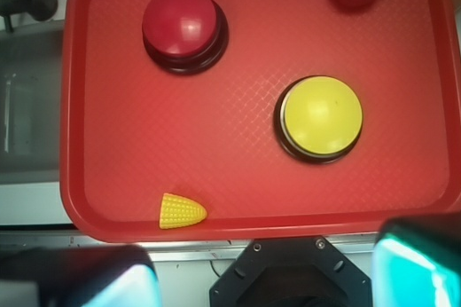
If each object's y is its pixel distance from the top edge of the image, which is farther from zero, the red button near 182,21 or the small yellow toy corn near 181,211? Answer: the small yellow toy corn
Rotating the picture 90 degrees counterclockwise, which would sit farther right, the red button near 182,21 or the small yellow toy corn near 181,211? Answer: the small yellow toy corn
